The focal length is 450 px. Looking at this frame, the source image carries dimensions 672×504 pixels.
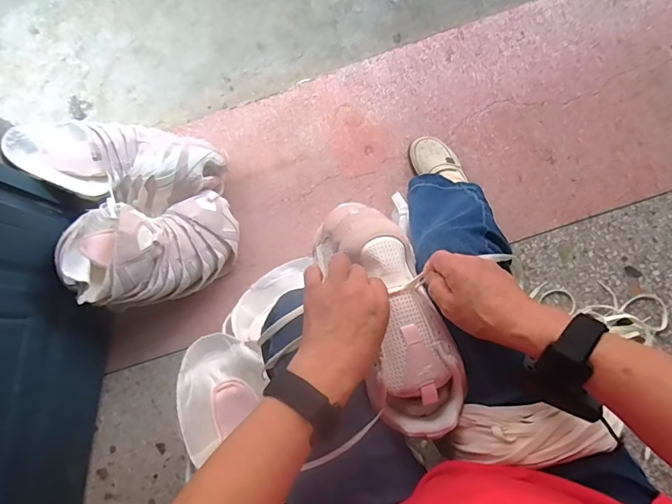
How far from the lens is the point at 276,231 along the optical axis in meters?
0.970

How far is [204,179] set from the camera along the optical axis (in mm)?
913

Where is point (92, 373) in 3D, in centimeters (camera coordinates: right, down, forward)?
(-50.0, 25.0, 91.6)

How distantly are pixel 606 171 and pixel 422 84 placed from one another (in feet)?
1.425

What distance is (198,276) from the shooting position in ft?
2.908

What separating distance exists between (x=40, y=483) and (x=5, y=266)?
421mm

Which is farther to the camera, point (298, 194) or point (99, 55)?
point (99, 55)

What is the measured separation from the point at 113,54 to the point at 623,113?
51.31 inches

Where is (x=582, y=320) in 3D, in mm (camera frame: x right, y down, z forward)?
(199, 56, 361)

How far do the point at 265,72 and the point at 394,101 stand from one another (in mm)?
342

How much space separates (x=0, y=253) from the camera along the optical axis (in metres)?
0.686

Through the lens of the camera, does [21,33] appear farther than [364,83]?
Yes

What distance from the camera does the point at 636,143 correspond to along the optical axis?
94.1cm

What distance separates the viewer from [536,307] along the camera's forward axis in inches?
14.95

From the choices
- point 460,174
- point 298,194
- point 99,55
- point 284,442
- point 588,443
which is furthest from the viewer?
point 99,55

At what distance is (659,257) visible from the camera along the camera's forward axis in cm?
89.0

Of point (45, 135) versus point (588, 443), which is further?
point (45, 135)

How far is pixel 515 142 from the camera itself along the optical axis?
962mm

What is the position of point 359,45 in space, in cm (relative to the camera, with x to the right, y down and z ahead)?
(5.7, -50.5, 109.2)

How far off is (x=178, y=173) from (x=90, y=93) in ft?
1.763

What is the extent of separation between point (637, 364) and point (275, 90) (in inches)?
38.41

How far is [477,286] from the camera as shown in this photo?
39.7 cm

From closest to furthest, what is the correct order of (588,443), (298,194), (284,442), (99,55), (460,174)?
(284,442), (588,443), (460,174), (298,194), (99,55)
